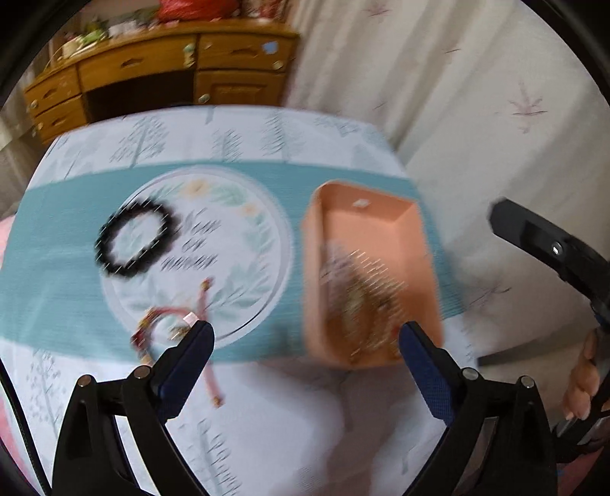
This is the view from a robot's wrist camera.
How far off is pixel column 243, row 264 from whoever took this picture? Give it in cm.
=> The camera is 21.8 centimetres from pixel column 243, row 264.
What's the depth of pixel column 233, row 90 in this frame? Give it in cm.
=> 69.8 centimetres.
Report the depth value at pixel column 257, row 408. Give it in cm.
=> The camera is 16.6 centimetres from pixel column 257, row 408.
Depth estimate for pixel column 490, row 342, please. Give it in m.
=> Looks like 0.232 metres.
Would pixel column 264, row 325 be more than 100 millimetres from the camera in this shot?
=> yes
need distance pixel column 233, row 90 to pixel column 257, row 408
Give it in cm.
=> About 96.3 centimetres apart.
